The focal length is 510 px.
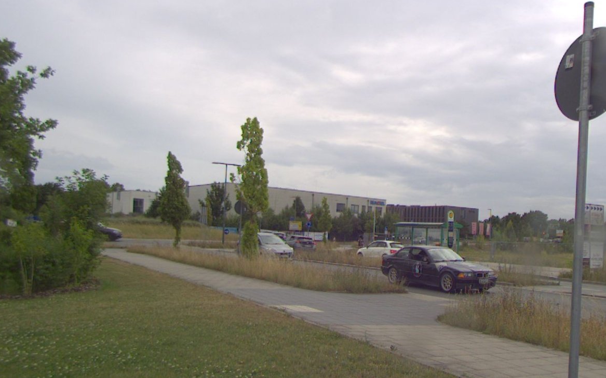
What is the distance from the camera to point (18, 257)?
998cm

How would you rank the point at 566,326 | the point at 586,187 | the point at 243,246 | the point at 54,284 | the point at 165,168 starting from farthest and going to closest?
the point at 165,168 → the point at 243,246 → the point at 54,284 → the point at 566,326 → the point at 586,187

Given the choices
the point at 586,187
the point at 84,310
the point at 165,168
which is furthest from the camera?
the point at 165,168

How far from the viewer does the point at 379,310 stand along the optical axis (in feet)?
32.8

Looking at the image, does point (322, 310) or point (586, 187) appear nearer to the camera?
point (586, 187)

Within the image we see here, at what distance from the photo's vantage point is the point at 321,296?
452 inches

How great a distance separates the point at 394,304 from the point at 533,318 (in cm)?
349

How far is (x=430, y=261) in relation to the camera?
15731 millimetres

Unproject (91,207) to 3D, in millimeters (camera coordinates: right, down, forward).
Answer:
(-5399, 473, 13818)

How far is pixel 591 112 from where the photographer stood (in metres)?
3.22

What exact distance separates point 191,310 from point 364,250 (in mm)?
18931

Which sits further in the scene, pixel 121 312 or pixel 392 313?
pixel 392 313

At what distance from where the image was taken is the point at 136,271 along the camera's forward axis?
48.4 ft

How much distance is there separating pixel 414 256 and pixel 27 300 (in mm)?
11029

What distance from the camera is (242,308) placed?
8.54 m

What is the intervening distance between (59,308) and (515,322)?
23.3 ft

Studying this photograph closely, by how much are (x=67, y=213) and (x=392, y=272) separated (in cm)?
847

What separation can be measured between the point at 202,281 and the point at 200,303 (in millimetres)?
3826

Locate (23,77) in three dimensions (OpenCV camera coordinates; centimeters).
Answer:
(-538, -205, 1075)

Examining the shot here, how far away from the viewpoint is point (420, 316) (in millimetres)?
9455

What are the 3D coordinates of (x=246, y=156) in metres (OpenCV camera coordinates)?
(-2.29, -1.28, 21.68)

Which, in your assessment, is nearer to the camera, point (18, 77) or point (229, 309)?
point (229, 309)

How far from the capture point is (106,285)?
36.7ft
